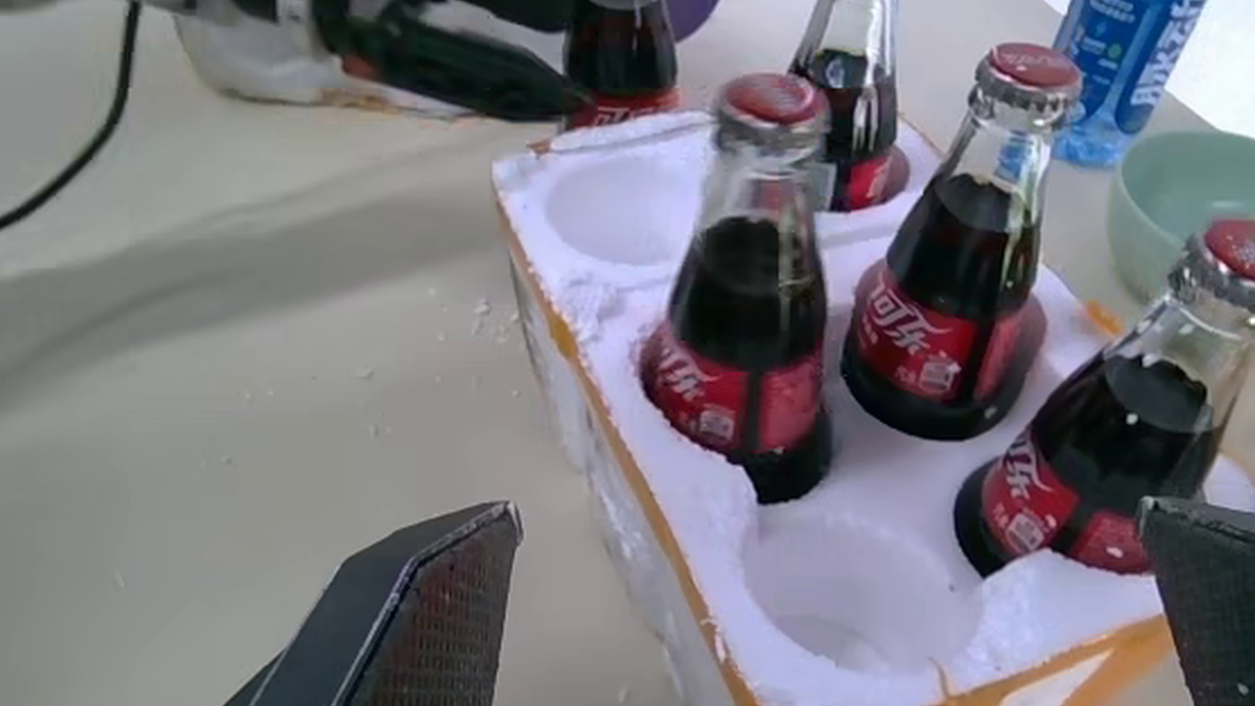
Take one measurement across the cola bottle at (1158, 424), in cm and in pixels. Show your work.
Actual size ≈ 4.2 cm
Endpoints: (1091, 361), (1208, 471)
Apparent size = √((1208 - 1091)² + (471 - 361)²) = 161 px
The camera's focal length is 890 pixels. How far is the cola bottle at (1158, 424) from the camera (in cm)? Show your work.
Depth = focal length · actual size / apparent size = 890 · 4.2 / 161 = 23.2 cm
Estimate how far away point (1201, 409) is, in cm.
21.9
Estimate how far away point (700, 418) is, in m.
0.263
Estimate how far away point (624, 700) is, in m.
0.315
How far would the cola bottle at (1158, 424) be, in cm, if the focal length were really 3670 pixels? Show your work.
Depth = focal length · actual size / apparent size = 3670 · 4.2 / 161 = 95.7 cm
